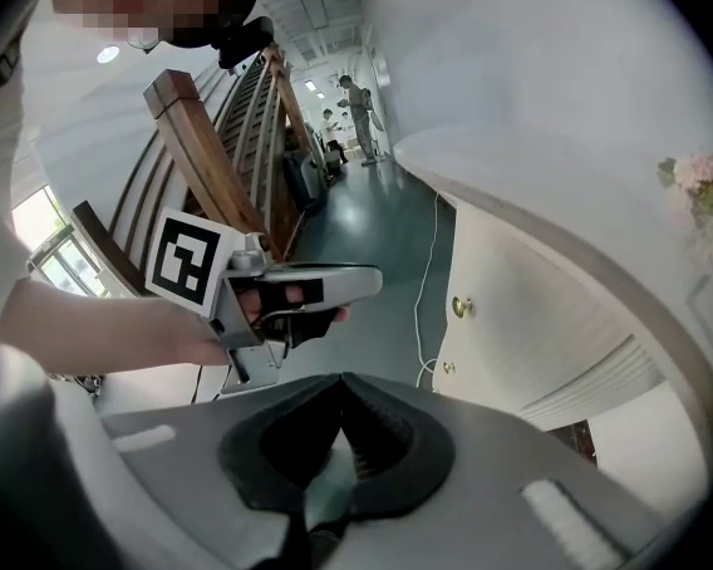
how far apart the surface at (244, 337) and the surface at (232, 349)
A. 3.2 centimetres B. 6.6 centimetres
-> A
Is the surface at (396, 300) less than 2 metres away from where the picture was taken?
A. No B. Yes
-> B
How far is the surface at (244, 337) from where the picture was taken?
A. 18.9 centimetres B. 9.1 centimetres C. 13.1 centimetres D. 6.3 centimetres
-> C
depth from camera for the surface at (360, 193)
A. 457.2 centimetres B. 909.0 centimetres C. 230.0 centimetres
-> C
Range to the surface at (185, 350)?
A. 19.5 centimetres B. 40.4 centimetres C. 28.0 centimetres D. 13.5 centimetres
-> D
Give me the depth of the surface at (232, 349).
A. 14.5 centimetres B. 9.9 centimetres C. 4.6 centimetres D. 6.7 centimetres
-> A
